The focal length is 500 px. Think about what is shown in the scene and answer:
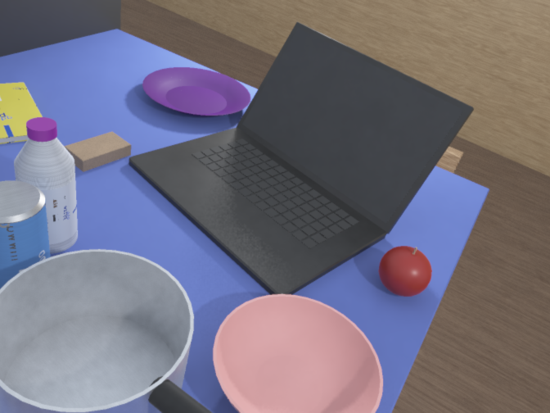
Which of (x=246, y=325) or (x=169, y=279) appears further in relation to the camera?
(x=246, y=325)

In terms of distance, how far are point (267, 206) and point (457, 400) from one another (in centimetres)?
103.6

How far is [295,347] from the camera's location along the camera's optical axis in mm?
550

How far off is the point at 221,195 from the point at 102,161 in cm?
19.0

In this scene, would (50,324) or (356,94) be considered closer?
(50,324)

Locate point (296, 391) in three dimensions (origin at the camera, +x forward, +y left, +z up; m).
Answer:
(0.508, -0.022, -0.186)

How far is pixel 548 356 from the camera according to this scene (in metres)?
1.65

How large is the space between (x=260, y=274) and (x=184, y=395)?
0.26 m

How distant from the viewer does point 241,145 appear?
0.86 metres

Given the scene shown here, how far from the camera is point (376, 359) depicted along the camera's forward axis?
1.669 feet

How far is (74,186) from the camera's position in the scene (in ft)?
1.86

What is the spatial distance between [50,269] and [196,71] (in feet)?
2.22

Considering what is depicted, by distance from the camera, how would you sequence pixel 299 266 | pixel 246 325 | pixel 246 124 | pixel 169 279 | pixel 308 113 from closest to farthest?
pixel 169 279 < pixel 246 325 < pixel 299 266 < pixel 308 113 < pixel 246 124

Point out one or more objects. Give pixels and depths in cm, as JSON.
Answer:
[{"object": "box", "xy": [98, 151], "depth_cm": 74.6}, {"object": "laptop", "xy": [309, 162], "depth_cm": 82.3}, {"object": "bottle", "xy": [52, 179], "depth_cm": 53.2}, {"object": "plate", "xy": [196, 91], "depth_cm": 101.2}]

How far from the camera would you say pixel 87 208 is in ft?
2.19

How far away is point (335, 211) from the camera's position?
0.76 meters

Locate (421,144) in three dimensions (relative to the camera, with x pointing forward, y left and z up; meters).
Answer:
(0.733, -0.210, 0.089)

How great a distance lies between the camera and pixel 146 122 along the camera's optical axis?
34.72 inches
